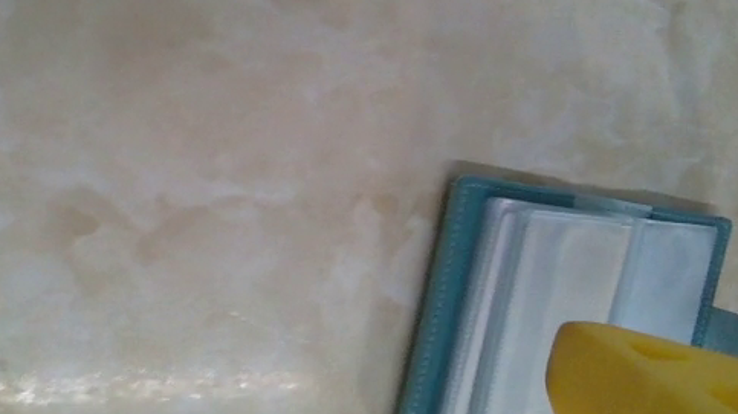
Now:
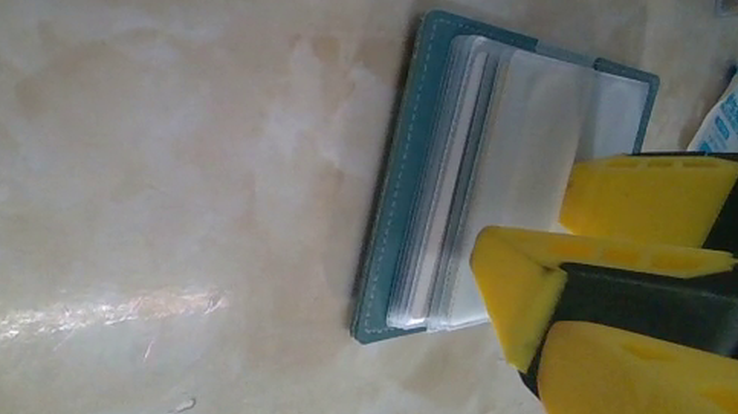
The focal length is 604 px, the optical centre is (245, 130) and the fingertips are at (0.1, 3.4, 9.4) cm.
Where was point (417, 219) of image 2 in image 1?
[453, 355]
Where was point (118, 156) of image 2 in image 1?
[210, 293]
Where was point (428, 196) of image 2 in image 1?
[461, 336]
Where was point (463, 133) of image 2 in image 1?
[492, 283]
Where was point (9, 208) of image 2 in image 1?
[127, 331]
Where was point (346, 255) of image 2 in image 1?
[391, 382]
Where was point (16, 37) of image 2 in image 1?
[140, 206]
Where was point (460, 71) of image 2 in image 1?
[488, 229]
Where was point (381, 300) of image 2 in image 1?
out of view
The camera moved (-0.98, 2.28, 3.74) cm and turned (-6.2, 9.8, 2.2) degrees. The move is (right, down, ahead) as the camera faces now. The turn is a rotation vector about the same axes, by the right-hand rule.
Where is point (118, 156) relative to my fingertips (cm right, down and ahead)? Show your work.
In image 1: (210, 293)
Lens distortion: small
Corrected for the turn = (210, 293) rotated by (6.2, -9.8, -2.2) degrees = (111, 231)
Shift in y = 231 - 156 = 75 px
Pixels from centre = 231 - 130 = 101 px
Depth = (focal length * move down - pixels from centre * move ahead) / shift = (604 * 2.28 - 101 * 3.74) / 75 = (1377.12 - 377.74) / 75 = 999.38 / 75 = 13.3 cm
Right of the camera = (x - centre x) * depth / focal length = (118 - 245) * 13.3 / 604 = -2.8 cm
Down from the camera = (y - centre y) * depth / focal length = (156 - 130) * 13.3 / 604 = 0.6 cm
From the fingertips = (right, down, depth) - fingertips = (-2.8, 0.6, 13.3) - (0.1, 3.4, 9.4) = (-2.9, -2.8, 3.9) cm
Between the fingers? no
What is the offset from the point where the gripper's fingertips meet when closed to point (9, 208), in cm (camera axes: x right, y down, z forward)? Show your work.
In image 1: (127, 331)
Lens distortion: small
Corrected for the turn = (127, 331) rotated by (6.2, -9.8, -2.2) degrees = (27, 275)
Shift in y = 275 - 208 = 67 px
Pixels from centre = 275 - 130 = 145 px
Depth = (focal length * move down - pixels from centre * move ahead) / shift = (604 * 2.28 - 145 * 3.74) / 67 = (1377.12 - 542.3) / 67 = 834.82 / 67 = 12.5 cm
Right of the camera = (x - centre x) * depth / focal length = (9 - 245) * 12.5 / 604 = -4.9 cm
Down from the camera = (y - centre y) * depth / focal length = (208 - 130) * 12.5 / 604 = 1.6 cm
From the fingertips = (right, down, depth) - fingertips = (-4.9, 1.6, 12.5) - (0.1, 3.4, 9.4) = (-5.0, -1.8, 3.1) cm
Between the fingers? no
